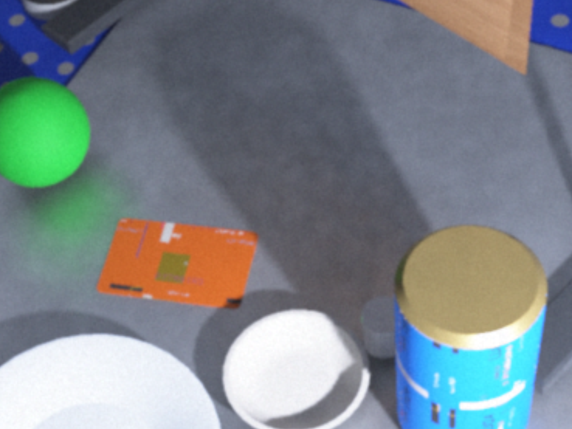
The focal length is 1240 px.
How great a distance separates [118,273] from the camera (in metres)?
0.72

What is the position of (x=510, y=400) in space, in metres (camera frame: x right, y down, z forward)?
(0.104, 0.086, 0.580)

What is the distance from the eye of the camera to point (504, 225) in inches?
28.22

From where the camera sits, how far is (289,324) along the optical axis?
0.67 m

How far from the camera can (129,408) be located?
25.94 inches

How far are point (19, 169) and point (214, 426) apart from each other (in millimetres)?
205

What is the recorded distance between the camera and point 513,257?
1.821 ft

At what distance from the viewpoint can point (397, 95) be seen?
785mm

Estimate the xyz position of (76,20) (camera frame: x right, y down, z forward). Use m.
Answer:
(-0.141, -0.131, 0.836)

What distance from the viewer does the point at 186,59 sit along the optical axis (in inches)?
32.31

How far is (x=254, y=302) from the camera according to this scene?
699mm

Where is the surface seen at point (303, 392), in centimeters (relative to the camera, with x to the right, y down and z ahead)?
(0.9, 9.4, 65.7)

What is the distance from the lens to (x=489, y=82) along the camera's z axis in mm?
784
